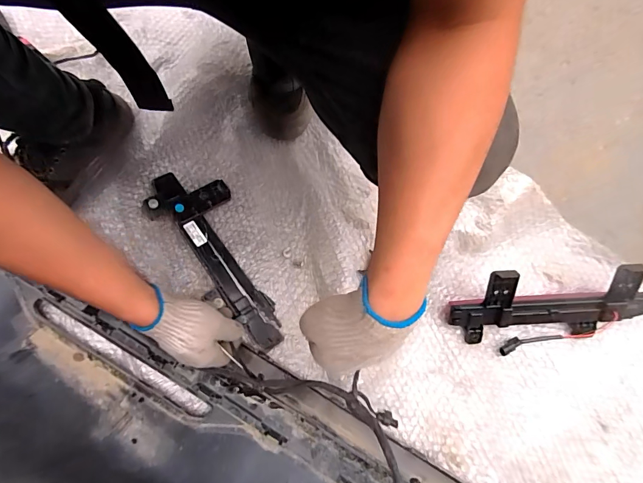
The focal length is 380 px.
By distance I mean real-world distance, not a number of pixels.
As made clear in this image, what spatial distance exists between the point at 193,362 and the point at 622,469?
603 millimetres

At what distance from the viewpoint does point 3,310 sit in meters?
0.507

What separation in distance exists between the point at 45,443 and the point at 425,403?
47.8 centimetres

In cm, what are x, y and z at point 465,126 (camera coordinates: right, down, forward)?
(9.6, -7.8, 26.5)

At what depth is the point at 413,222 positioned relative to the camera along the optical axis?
0.908 feet

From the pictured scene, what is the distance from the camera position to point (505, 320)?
0.555 m

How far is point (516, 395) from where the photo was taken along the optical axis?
1.845 ft

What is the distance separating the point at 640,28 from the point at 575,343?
0.607 m

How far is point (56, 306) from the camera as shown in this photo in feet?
1.682

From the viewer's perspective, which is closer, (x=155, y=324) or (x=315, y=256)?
(x=155, y=324)

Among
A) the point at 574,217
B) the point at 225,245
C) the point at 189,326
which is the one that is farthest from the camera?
the point at 574,217

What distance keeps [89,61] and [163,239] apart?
336 mm

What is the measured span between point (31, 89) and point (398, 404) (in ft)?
1.978

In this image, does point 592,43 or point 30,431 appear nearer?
point 30,431

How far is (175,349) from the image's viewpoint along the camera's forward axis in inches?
16.63

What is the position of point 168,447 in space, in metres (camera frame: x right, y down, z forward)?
(-0.198, 0.265, 0.476)

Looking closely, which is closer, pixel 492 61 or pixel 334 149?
pixel 492 61

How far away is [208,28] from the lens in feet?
2.109

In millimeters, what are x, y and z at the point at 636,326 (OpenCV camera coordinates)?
(463, 126, 597)

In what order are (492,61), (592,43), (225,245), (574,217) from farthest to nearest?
(592,43), (574,217), (225,245), (492,61)

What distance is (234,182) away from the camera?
0.587 m

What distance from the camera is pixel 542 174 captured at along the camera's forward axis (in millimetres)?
648

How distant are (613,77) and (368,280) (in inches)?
28.01
